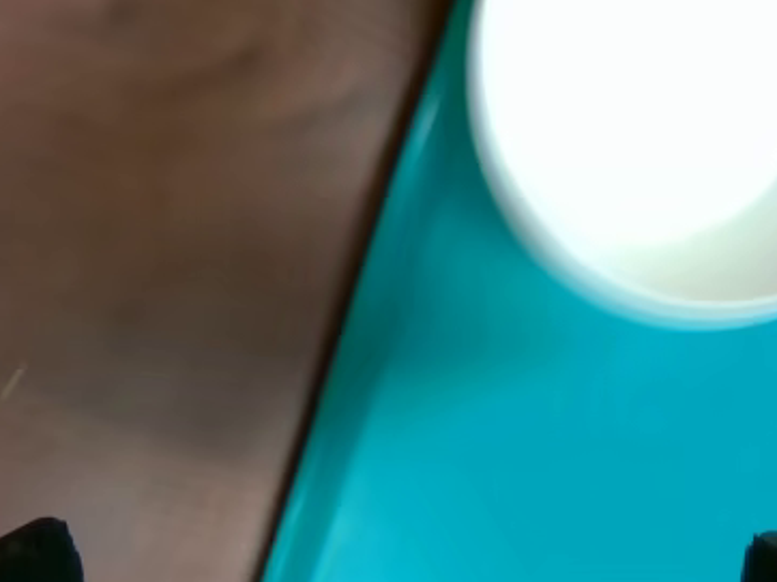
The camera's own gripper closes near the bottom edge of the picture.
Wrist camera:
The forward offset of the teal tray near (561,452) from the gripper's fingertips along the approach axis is 11 cm.
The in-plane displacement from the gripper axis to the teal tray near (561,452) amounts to 5 cm to the right and 7 cm down.
